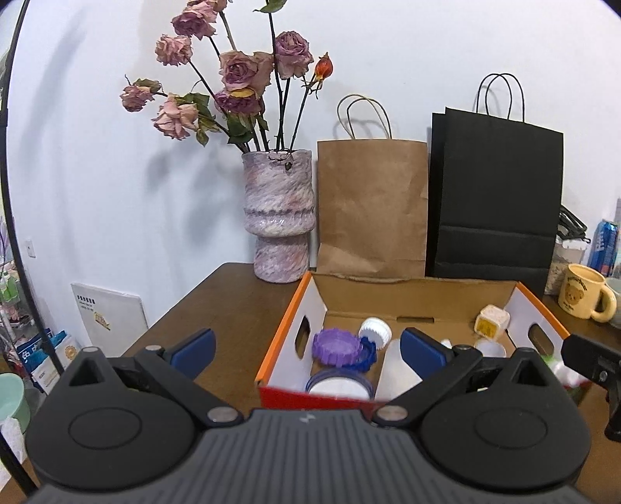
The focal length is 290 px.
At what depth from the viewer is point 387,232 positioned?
0.509m

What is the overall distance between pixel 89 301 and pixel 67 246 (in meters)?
0.228

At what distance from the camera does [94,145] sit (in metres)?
0.651

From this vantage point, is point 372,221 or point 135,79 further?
point 135,79

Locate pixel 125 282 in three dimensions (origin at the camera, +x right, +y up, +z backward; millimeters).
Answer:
(-584, -77, -795)

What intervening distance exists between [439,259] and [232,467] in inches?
19.27

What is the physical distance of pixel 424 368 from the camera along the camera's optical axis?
109mm

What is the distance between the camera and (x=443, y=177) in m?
0.427

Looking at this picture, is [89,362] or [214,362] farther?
[214,362]

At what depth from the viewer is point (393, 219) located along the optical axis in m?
0.501

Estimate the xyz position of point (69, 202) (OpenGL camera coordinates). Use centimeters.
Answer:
(-84.0, 19.7, -74.6)

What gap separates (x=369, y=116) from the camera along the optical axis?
512mm

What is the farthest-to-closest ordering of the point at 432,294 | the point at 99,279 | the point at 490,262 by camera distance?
the point at 99,279 → the point at 490,262 → the point at 432,294

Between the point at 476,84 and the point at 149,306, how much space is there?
104.7cm

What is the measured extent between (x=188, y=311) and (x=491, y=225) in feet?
1.757

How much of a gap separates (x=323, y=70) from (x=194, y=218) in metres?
0.488

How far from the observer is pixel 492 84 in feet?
1.404

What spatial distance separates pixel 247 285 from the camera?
54.2cm

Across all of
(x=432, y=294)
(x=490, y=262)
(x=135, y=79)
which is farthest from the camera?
(x=135, y=79)

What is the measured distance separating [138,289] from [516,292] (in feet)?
3.125

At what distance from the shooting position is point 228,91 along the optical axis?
1.137 feet

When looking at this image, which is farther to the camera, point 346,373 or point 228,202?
point 228,202

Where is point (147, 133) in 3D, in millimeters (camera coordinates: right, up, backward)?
(-415, 322, -614)
